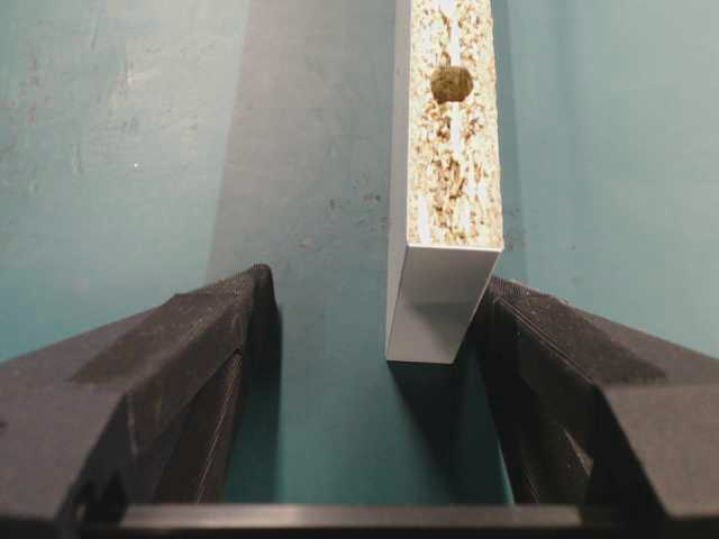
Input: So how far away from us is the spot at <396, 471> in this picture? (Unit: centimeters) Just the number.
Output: 15.0
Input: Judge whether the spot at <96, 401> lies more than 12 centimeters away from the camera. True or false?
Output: False.
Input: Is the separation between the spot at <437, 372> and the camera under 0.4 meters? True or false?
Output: True.
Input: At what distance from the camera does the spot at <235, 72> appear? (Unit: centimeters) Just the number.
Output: 19.4
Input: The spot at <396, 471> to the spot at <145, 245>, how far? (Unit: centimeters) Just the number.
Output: 7.9
